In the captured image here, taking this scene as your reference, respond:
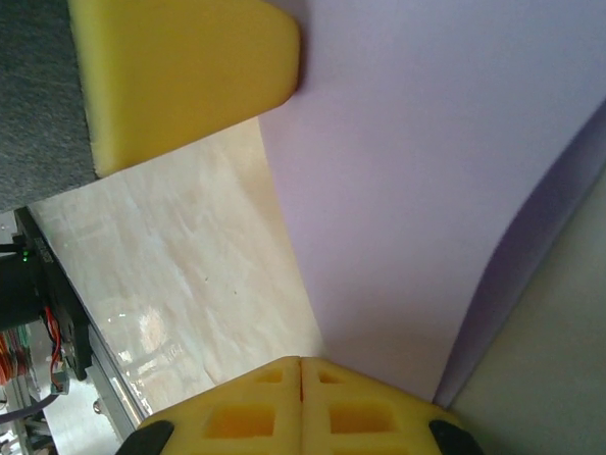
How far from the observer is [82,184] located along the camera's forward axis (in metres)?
0.062

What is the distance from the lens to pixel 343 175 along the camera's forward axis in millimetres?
76

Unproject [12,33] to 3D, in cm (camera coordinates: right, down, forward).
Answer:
(-3.9, -2.6, 5.2)

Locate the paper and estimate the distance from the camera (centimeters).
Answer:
[430, 161], 6.3 centimeters

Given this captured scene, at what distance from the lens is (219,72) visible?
65 millimetres

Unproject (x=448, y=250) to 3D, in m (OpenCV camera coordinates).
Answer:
(0.023, 0.004, 0.064)

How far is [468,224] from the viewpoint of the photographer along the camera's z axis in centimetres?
6.0

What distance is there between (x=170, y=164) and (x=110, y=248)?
94 mm

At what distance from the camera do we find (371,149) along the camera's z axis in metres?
0.070

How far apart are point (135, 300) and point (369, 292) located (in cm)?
14.6

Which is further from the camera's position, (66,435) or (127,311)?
(66,435)

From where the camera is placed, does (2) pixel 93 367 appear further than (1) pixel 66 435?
No

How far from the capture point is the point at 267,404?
0.070m

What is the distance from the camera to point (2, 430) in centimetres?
342.9

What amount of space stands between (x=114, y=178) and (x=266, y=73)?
129 mm

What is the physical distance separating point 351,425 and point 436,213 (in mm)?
41

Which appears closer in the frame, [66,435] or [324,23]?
[324,23]

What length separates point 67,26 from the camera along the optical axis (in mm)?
53
